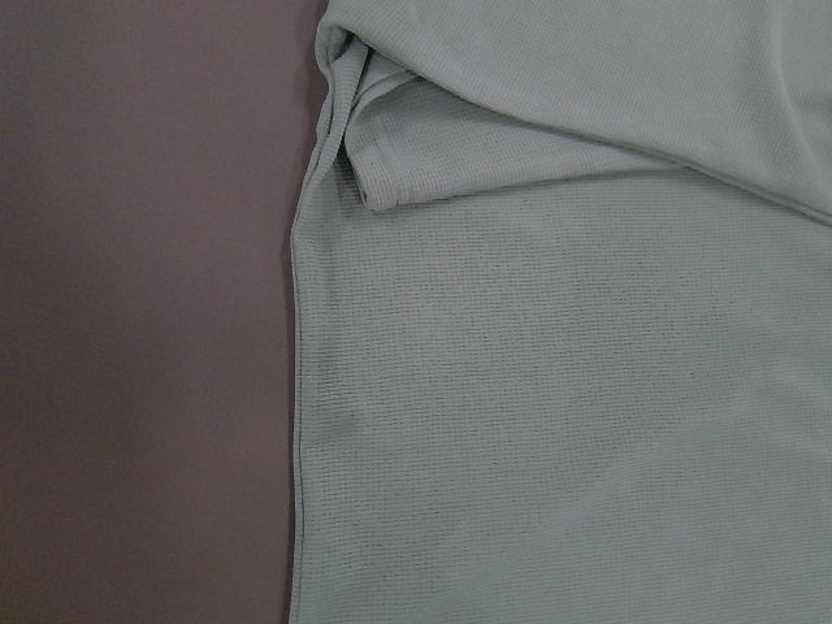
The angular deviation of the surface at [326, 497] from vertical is 87°.
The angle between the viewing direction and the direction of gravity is 9°.
